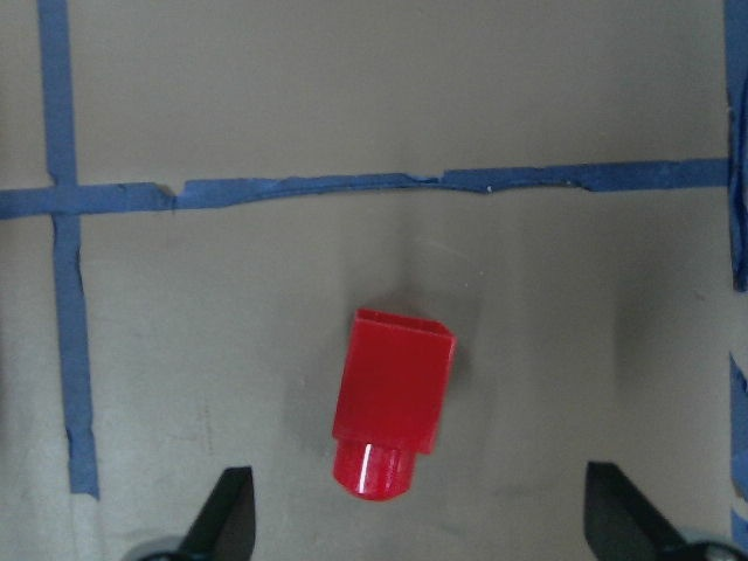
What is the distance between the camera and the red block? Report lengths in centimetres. 16.2
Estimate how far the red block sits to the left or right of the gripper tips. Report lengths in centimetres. left: 0.5
